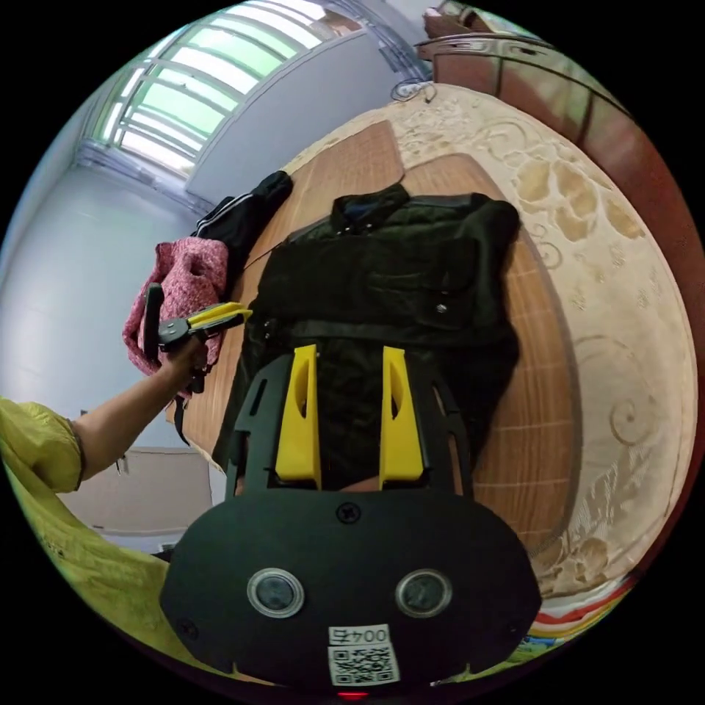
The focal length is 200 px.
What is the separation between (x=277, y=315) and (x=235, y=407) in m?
0.273

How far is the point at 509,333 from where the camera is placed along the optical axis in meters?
0.195

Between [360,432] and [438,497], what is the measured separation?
238 millimetres

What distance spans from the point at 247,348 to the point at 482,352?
0.508 metres

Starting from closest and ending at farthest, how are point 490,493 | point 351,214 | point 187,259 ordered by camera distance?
point 490,493 → point 351,214 → point 187,259

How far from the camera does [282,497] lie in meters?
0.047

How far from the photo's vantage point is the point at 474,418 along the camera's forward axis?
0.199m

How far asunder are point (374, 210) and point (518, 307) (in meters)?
0.310

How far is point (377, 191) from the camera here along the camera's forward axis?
0.385 metres

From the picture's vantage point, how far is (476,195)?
23.5 centimetres

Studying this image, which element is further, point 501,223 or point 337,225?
point 337,225

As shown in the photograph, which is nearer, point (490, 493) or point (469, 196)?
point (490, 493)

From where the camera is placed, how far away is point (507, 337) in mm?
194

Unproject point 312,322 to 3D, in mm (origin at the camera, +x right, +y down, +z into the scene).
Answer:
(-80, -67, 378)

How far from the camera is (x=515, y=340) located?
19.6 centimetres

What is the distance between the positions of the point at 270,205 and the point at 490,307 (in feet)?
2.894

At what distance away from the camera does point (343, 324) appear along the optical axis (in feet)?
1.107

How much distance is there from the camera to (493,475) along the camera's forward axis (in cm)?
18.0

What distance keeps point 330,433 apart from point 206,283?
64.7 cm

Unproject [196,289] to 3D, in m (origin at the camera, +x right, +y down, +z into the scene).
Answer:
(-0.524, -0.223, 0.536)

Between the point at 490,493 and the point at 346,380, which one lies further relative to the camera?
the point at 346,380

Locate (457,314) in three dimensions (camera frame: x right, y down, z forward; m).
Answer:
(0.123, -0.051, 0.224)

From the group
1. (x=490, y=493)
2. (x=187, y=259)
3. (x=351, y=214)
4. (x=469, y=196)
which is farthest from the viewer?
(x=187, y=259)
